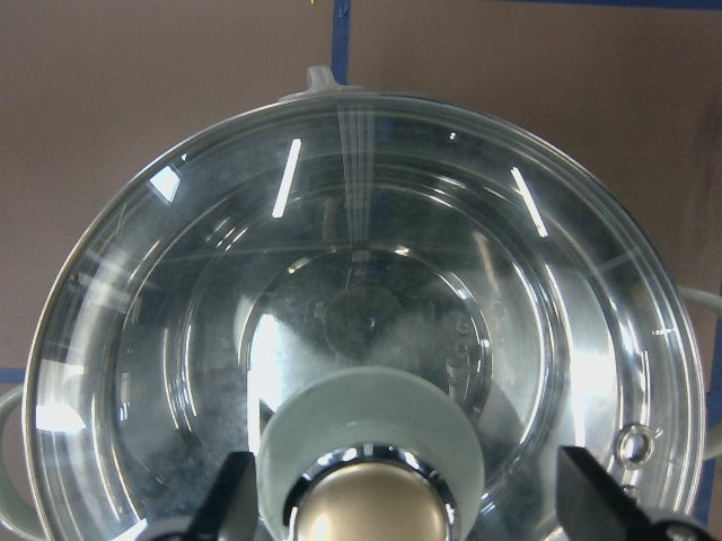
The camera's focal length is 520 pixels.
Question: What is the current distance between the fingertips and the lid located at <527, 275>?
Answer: 11.3 centimeters

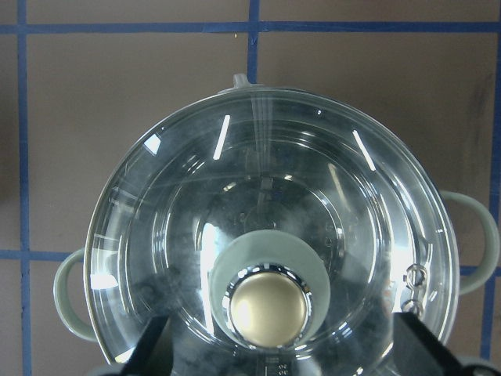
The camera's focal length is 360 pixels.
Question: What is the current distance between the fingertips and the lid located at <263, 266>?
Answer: 2.5 centimeters

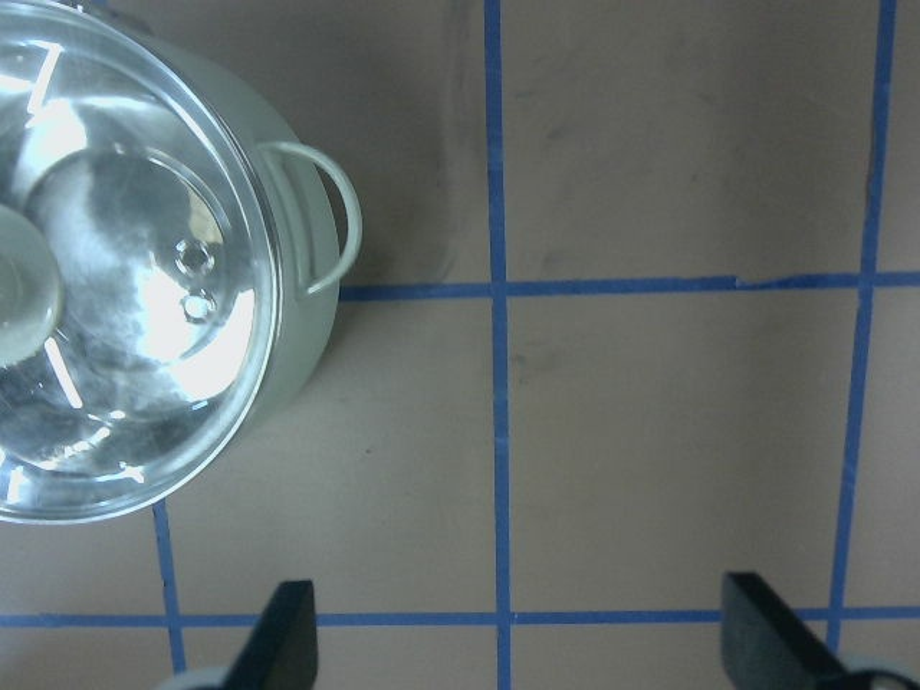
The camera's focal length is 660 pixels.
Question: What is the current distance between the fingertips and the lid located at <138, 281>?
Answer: 28.2 centimeters

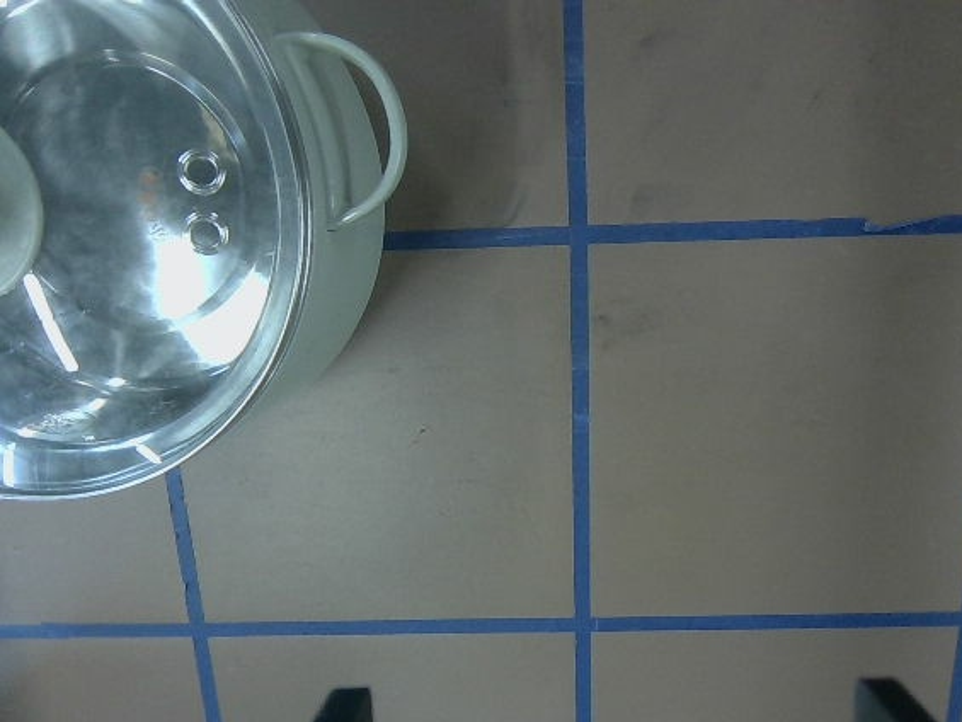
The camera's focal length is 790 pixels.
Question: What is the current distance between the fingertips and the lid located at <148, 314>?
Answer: 33.5 centimeters

